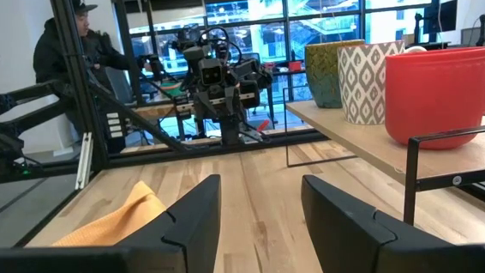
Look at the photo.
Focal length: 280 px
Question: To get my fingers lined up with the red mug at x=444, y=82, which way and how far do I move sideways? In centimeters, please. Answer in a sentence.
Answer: To line the gripper up with the red mug at x=444, y=82, it needs to move 16.2 centimeters right.

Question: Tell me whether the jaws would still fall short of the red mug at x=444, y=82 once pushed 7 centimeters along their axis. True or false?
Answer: True

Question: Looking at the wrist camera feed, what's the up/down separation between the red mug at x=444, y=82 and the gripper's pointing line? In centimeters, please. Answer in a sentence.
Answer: To bring the jaws onto the red mug at x=444, y=82 vertically in the wrist view, the gripper should travel 1.9 centimeters up.

